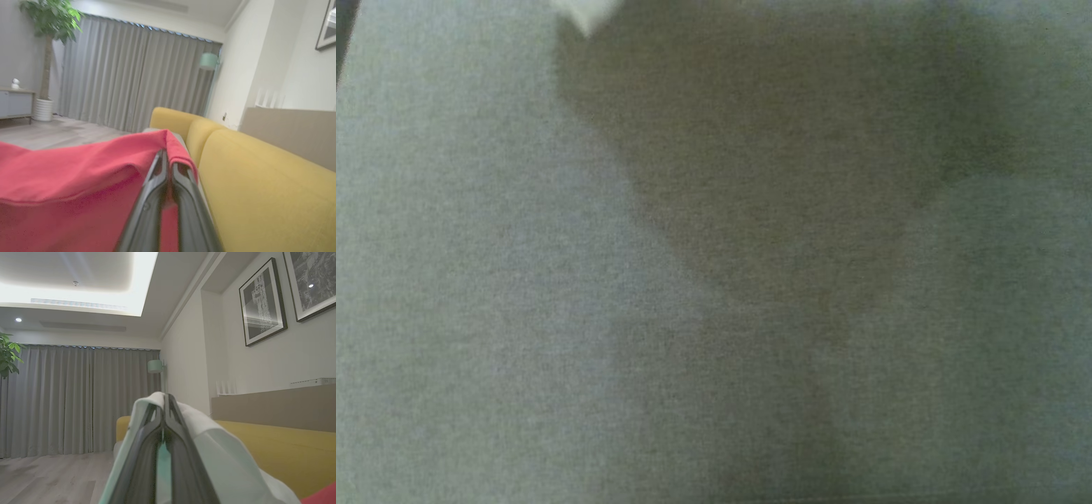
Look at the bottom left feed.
Prompt: between point (231, 348) and the grey curtains at pixel (77, 399) which is further from camera
Response: grey curtains at pixel (77, 399)

Prompt: between point (88, 470) and point (179, 449) which is further from camera
Response: point (88, 470)

Prompt: between point (329, 316) and point (32, 314) which is further from camera
Response: point (32, 314)

Prompt: what depth is point (16, 389) at
Use feet. A rough figure will do. Leave out the unit.
Response: 9

Prompt: Depth to point (122, 405), please. Use feet. A rough figure will do. Leave out the unit.
Response: 11

Prompt: Let me check the distance from the grey curtains at pixel (77, 399) to point (179, 449). Use feet. A rough figure will do. Leave out the unit.
Response: 12

